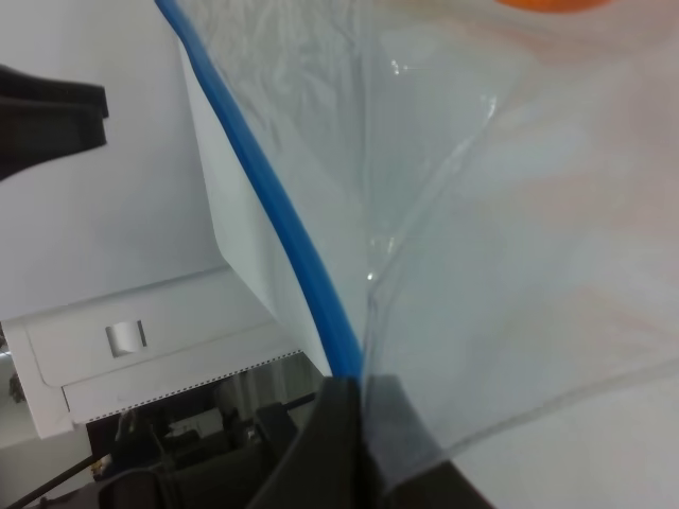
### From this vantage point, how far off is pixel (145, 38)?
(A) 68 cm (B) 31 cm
(A)

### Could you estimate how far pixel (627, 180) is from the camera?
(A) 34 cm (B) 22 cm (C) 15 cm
(B)

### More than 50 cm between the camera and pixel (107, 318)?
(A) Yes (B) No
(A)

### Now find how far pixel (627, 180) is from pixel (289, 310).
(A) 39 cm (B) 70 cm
(A)

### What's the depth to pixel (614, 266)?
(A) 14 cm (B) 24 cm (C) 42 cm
(B)

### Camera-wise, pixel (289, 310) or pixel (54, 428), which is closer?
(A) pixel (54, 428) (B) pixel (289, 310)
(B)

